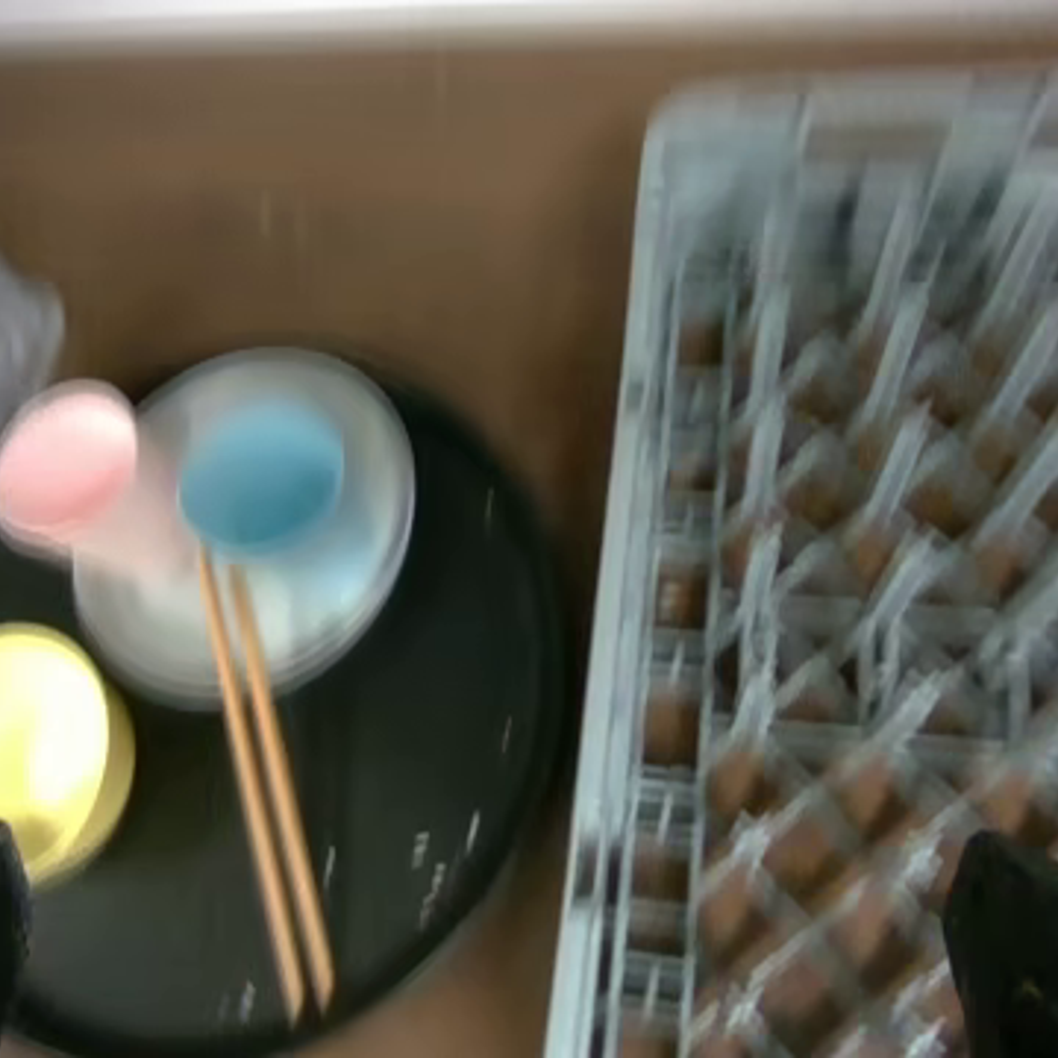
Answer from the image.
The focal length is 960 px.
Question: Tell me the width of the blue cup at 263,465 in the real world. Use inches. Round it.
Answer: 3in

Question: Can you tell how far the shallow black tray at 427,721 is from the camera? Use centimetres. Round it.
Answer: 45cm

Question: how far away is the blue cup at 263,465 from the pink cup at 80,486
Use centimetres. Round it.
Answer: 9cm

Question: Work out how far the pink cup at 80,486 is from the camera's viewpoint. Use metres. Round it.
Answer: 0.45m

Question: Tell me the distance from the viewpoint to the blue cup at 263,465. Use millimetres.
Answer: 448mm

